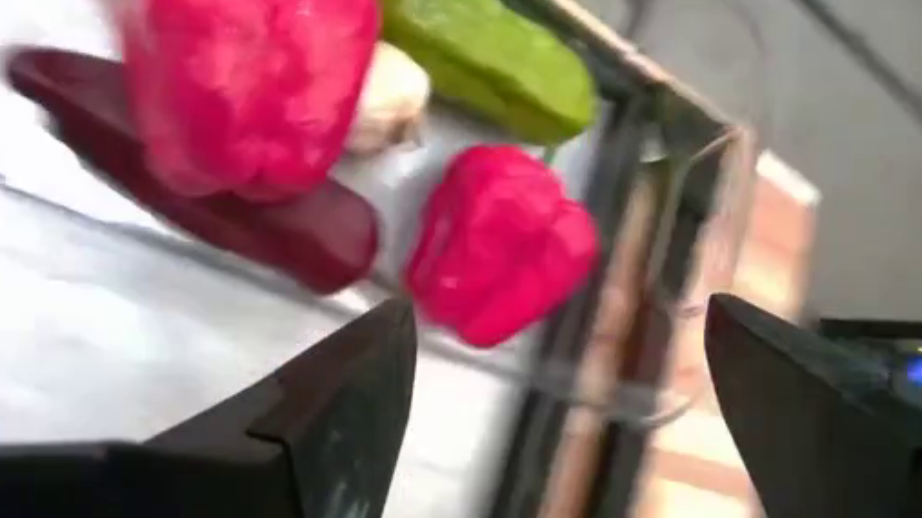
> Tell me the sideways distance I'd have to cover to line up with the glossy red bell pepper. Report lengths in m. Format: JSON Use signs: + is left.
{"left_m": 0.012}
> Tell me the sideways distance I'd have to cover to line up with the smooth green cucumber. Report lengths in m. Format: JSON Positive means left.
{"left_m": 0.024}
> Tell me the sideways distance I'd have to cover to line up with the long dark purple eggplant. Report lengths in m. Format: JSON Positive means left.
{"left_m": 0.097}
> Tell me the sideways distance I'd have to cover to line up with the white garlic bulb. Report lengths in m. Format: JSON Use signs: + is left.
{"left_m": 0.052}
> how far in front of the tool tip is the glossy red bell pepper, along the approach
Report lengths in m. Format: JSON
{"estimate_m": 0.122}
